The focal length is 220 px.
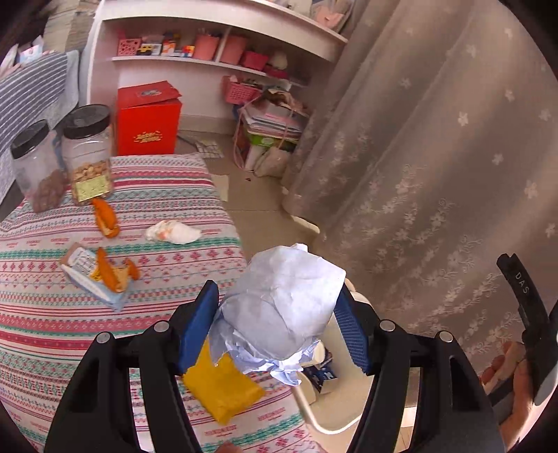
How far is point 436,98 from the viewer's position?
12.41 inches

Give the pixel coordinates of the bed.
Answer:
(42,335)

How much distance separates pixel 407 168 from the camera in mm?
434

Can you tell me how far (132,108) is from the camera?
0.54 meters

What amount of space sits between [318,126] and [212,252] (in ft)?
2.07

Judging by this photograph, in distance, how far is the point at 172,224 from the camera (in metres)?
0.31

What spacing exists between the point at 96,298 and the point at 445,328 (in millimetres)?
745

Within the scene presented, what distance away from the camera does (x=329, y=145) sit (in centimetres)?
64.8

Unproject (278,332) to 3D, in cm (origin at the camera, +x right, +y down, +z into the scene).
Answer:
(0.2, 4.3, 8.3)

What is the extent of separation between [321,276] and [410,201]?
1.684 ft

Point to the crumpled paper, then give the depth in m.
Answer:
[283, 307], 0.086 m

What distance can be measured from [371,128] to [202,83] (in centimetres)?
88.4

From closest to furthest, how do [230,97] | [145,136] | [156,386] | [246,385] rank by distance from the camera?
[156,386], [246,385], [145,136], [230,97]

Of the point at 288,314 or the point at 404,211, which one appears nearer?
the point at 288,314

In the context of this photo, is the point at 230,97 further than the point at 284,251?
Yes

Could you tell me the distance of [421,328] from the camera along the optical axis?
432mm

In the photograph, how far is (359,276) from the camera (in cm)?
68.0

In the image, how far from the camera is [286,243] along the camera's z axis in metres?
0.80

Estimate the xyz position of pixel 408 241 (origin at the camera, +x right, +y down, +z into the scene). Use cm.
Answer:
(38.0, 3.1, 52.4)
